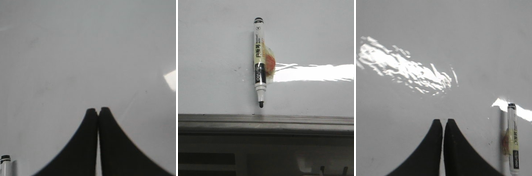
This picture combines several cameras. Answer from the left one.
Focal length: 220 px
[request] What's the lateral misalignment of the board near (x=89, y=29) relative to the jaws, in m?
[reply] Left by 0.014 meters
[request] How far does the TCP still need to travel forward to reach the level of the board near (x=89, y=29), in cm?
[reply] About 27.6 centimeters
